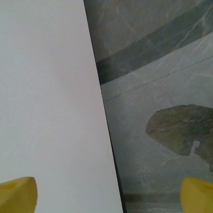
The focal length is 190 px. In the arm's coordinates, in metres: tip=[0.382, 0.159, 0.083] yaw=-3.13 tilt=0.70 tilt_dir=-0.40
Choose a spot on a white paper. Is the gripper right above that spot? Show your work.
White paper: pixel (24, 97)
Going straight down, the gripper lands at: (159, 149)
Offset right in the picture ≈ -0.143 m
Offset up in the picture ≈ 0.033 m
Picture right, in the arm's axes = (cos(yaw), sin(yaw)) = (cos(-3.13), sin(-3.13)) = (-1.000, -0.012)
Picture up, in the arm's axes = (-sin(yaw), cos(yaw)) = (0.012, -1.000)
Move = offset right × picture right + offset up × picture up = -0.143 × (-1.000, -0.012) + 0.033 × (0.012, -1.000) = (0.143, -0.031) m
Goal = tip + move = (0.382, 0.159) + (0.143, -0.031) = (0.525, 0.128) m
Length of the move = √(0.143² + (-0.031)²) = 0.146 m
Lined up (within 0.02 m)? 0.146 ≥ 0.02, so no
